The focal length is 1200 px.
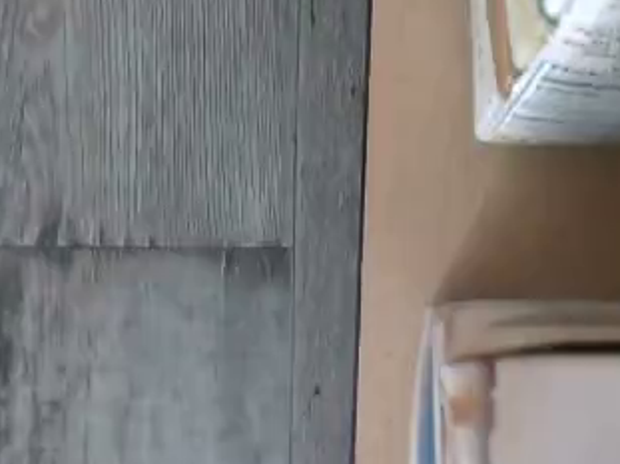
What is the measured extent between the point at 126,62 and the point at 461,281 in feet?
0.507

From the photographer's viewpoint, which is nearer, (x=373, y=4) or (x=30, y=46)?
(x=373, y=4)

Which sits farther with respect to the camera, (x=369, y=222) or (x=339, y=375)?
(x=339, y=375)

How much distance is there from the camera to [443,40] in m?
0.319

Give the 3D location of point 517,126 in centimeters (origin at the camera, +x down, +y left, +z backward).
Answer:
(-2.5, -4.8, -27.7)

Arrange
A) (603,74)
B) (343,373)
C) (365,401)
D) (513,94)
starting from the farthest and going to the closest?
(343,373)
(365,401)
(513,94)
(603,74)

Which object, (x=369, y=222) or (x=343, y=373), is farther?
(x=343, y=373)

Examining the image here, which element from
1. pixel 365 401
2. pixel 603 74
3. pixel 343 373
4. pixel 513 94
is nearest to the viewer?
pixel 603 74

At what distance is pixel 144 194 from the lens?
406 mm

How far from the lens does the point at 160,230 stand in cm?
40.5

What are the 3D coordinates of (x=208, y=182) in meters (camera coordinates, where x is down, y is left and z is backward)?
(-0.017, 0.034, -0.404)

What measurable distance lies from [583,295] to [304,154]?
124mm

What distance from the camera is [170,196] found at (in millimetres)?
405

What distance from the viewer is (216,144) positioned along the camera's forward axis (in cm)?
40.5

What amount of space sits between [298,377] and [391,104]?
115 millimetres

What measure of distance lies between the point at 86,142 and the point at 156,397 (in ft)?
0.286

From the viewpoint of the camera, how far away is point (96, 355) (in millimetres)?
404

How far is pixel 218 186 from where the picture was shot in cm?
40.4

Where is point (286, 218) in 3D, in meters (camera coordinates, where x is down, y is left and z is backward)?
(-0.005, 0.008, -0.401)

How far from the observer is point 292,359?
0.398 metres

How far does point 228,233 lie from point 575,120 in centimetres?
16.9

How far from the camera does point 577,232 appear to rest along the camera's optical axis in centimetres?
31.3

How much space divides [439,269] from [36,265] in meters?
0.153
